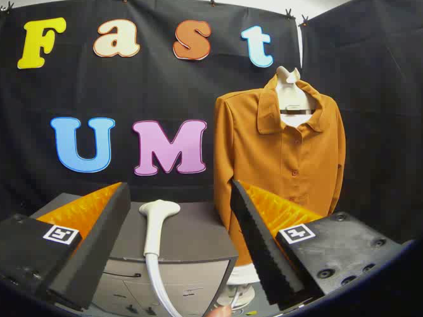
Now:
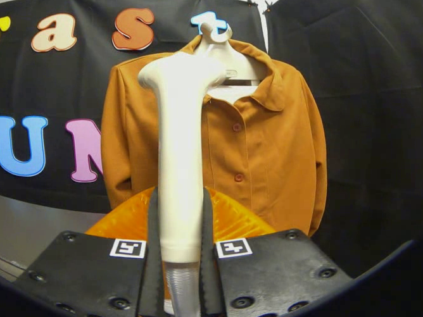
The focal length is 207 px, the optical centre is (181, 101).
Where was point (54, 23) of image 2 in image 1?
[115, 29]
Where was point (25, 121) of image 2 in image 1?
[91, 122]
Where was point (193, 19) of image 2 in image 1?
[243, 34]
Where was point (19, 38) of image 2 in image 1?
[79, 42]
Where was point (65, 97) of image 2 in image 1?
[131, 100]
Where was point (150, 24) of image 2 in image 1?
[207, 37]
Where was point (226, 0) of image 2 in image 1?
[269, 14]
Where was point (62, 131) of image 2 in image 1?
[129, 131]
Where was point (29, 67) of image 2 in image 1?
[91, 71]
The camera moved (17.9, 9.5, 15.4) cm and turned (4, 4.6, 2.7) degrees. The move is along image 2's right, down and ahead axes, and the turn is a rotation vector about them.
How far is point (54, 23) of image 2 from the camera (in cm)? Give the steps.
Match in image 1: (115, 29)
Lens distortion: too large to triangulate
Estimated depth ≈ 78.6 cm
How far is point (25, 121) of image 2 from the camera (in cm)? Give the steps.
Match in image 1: (91, 122)
Lens distortion: too large to triangulate
Estimated depth ≈ 69.1 cm
